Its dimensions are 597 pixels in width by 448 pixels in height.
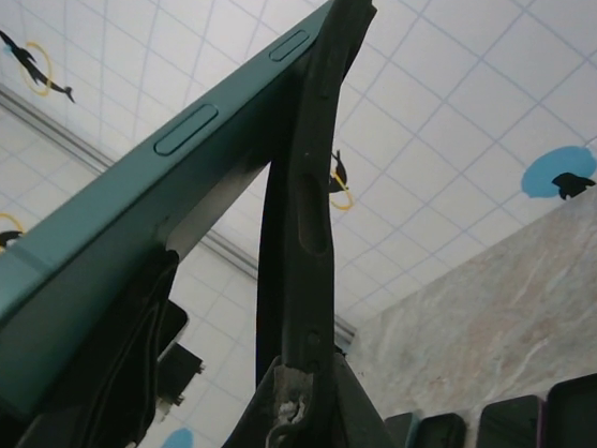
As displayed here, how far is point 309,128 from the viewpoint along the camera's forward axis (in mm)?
90

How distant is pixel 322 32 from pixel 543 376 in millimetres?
385

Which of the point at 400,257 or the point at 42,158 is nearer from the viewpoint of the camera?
the point at 400,257

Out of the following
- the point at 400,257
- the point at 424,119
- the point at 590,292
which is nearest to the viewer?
the point at 590,292

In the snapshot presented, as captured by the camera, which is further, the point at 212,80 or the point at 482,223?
the point at 212,80

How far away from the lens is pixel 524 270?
49.3cm

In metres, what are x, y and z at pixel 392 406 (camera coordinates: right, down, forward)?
(0.128, 0.248, 0.565)

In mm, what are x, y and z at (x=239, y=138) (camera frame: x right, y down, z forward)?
(-14, -21, 101)

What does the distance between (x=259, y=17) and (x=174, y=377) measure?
484 mm

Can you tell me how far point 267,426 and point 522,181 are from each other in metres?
0.557

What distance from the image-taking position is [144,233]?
0.276ft

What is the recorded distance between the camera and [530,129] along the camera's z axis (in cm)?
48.4

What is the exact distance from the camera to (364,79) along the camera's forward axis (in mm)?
535

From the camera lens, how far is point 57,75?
31.04 inches

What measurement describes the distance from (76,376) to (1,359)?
2.8cm

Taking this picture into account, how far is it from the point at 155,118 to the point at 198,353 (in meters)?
0.447

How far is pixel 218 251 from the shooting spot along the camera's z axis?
2.979 ft

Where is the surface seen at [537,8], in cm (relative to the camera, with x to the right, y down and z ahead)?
(23.3, -21.1, 40.4)

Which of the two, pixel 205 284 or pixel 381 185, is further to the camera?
pixel 205 284

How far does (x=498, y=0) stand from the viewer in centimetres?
41.4

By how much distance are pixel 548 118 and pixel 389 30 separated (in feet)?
0.673

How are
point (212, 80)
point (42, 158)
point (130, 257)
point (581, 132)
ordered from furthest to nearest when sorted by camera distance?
point (42, 158), point (212, 80), point (581, 132), point (130, 257)

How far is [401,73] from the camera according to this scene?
507 mm
